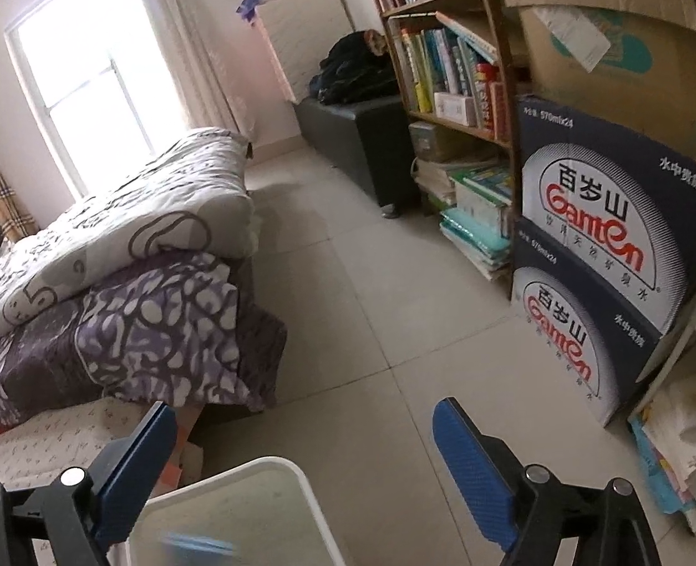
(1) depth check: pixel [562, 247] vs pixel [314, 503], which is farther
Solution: pixel [562, 247]
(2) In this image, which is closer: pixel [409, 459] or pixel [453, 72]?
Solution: pixel [409, 459]
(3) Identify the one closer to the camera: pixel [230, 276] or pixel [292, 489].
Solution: pixel [292, 489]
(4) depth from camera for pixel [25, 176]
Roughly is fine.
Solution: about 1678 mm
